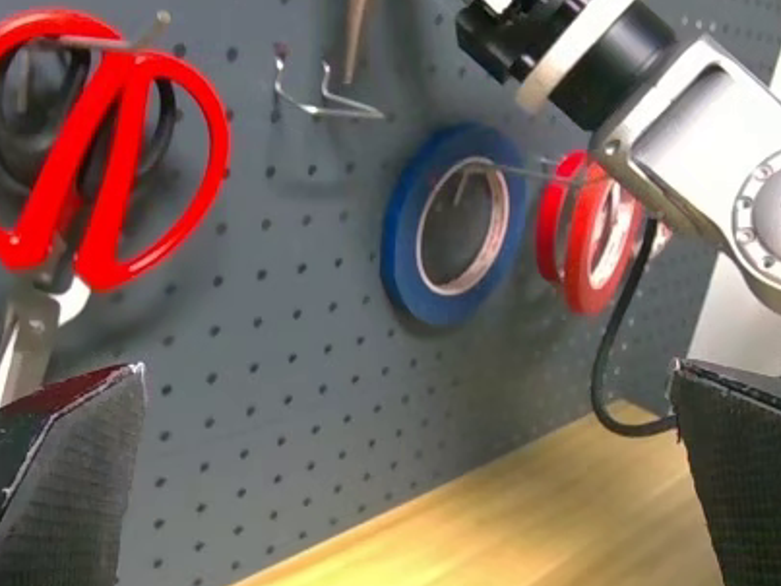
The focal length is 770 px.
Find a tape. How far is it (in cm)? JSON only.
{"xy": [440, 301], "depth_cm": 43.6}
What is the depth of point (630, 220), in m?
0.50
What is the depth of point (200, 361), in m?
0.35
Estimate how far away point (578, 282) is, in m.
0.48
